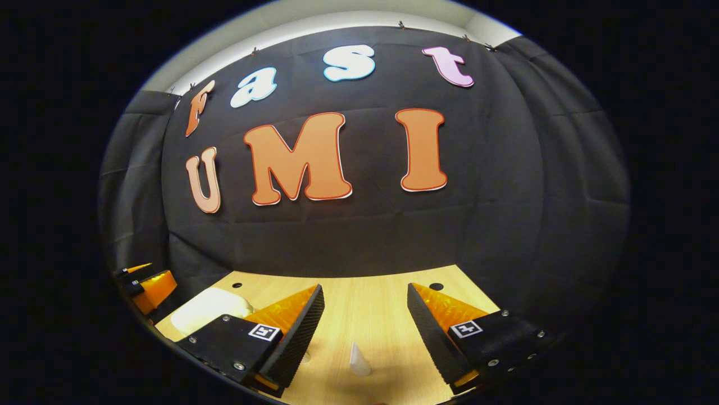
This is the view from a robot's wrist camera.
Find the depth of the spot at x=269, y=122. I need it in cm. No need to be exact. Number only.
=> 49
Give me the direct distance from the spot at x=392, y=104 to the spot at x=315, y=184. I need it in cm. No need to be exact. Number only.
=> 38
distance from camera to the spot at x=487, y=181? I need it in cm. No need to be exact. Number only.
=> 56
i need the depth for the spot at x=493, y=140
I need it in cm. No need to be exact. Number only.
=> 51
Judging from the image, how far is the spot at x=493, y=140 from the spot at x=269, y=122? I need it in cm. No need to be exact. Number only.
=> 81
I want to know how far the spot at x=392, y=104 is from the camera. I need it in cm. No need to be exact. Number only.
=> 48
